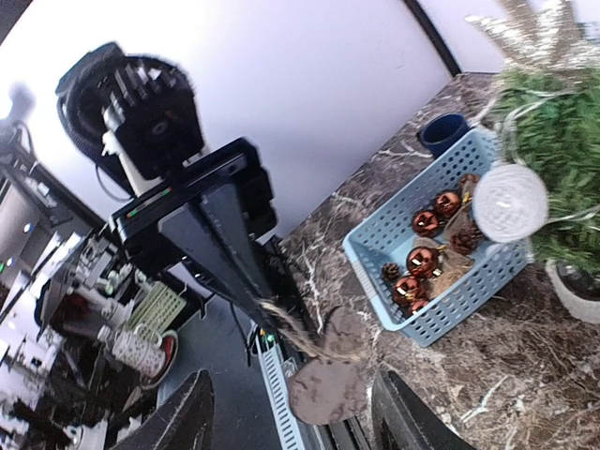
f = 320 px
[request] In standard image coordinates, where y grows downward, which of the white yarn ball or the glittery gold topper has the larger y value?
[reply] the white yarn ball
[request] Measured horizontally, which side edge of the photo is a longer distance from the white yarn ball: left or right?
[reply] left
[request] Sweeping left in the camera image, does the gripper travel toward or away from the white yarn ball?
[reply] away from
[request] Relative to the glittery gold topper, does the gripper go away from or toward it when sliding slightly left in the camera's view?
[reply] away from
